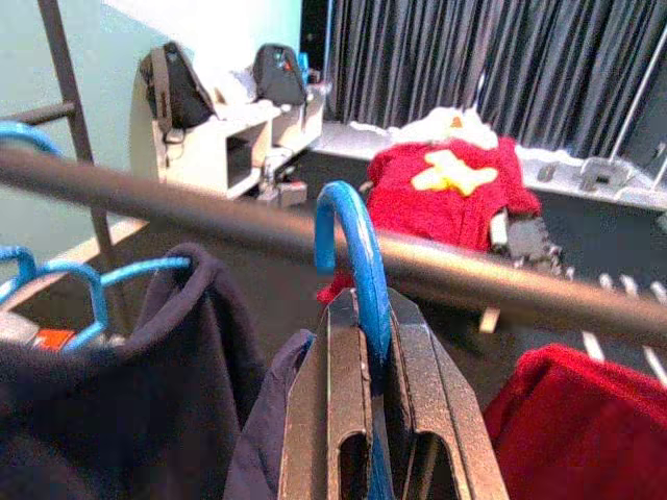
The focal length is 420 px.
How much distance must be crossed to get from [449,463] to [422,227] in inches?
46.82

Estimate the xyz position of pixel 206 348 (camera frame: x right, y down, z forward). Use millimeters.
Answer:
(-74, 62, 246)

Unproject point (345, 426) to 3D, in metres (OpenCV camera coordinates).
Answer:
(0.002, 0.028, 0.064)

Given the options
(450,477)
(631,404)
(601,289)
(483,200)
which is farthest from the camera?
(483,200)

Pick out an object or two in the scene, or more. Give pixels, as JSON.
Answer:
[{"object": "blue hanger", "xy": [350, 223]}]

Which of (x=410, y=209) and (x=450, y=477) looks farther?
(x=410, y=209)

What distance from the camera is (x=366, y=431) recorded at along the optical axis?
0.208ft

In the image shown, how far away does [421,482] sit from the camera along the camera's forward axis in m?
0.069

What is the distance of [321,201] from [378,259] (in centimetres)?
2.2

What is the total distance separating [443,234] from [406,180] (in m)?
0.250

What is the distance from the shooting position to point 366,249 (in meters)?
0.076

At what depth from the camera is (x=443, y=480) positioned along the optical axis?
0.064m

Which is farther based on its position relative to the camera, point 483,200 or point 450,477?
point 483,200

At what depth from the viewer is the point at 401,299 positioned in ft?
0.306

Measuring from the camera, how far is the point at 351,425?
0.064 m

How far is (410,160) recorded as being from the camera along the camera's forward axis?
147.8 centimetres

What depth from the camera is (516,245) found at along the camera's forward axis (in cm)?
118.5

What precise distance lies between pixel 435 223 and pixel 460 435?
121.1cm
